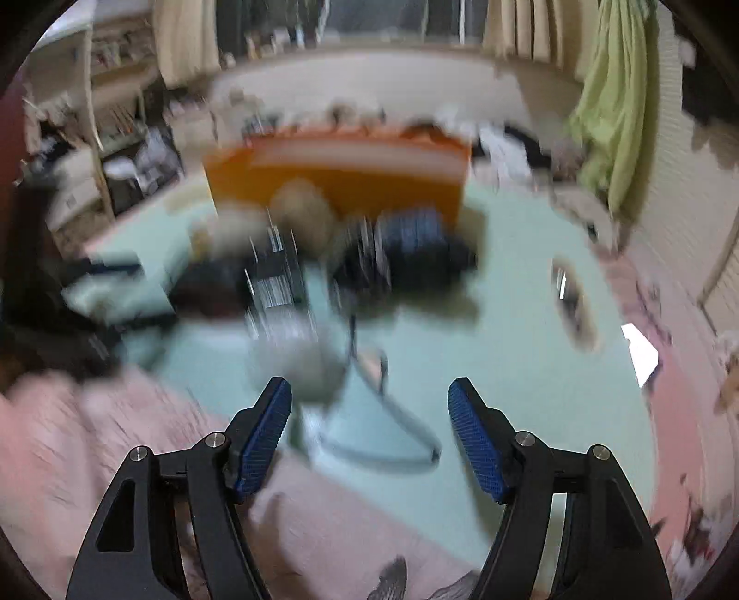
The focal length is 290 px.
> Say which is more distant from the camera: the spot at pixel 397,369 or the spot at pixel 236,191.
1: the spot at pixel 397,369 2: the spot at pixel 236,191
2: the spot at pixel 236,191
> Quick one: the spot at pixel 461,256 or the spot at pixel 332,433, which is farther out from the camera?
1: the spot at pixel 461,256 2: the spot at pixel 332,433
1: the spot at pixel 461,256
> Which is the more faraway one, the spot at pixel 177,207 or the spot at pixel 360,308?
1: the spot at pixel 177,207 2: the spot at pixel 360,308
1: the spot at pixel 177,207
> Estimate the distance between the camera and the spot at pixel 331,338.
1: 95 mm 2: 191 mm
2: 191 mm
